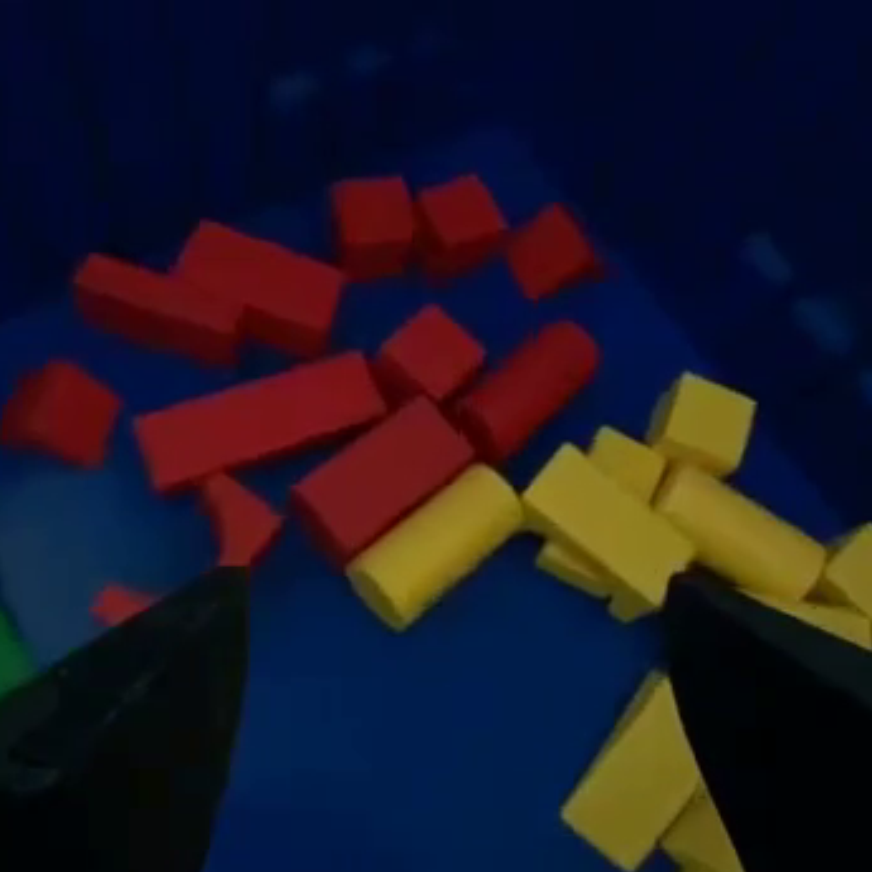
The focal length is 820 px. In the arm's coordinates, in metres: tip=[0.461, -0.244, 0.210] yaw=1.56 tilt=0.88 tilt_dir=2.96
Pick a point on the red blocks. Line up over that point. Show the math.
Red blocks: pixel (322, 430)
Going straight down, the gripper lands at: (296, 780)
Offset right in the image ≈ 0.001 m
Offset up in the image ≈ 0.117 m
Image right, in the arm's axes = (cos(yaw), sin(yaw)) = (cos(1.56), sin(1.56)) = (0.011, 1.000)
Image up, in the arm's axes = (-sin(yaw), cos(yaw)) = (-1.000, 0.011)
Move = offset right · image right + offset up · image up = 0.001 · (0.011, 1.000) + 0.117 · (-1.000, 0.011) = (-0.117, 0.002) m
Target = tip + move = (0.461, -0.244) + (-0.117, 0.002) = (0.344, -0.242) m
Distance to move = √((-0.117)² + 0.002²) = 0.117 m
Lined up before moving (within 0.02 m)? 0.117 ≥ 0.02, so no
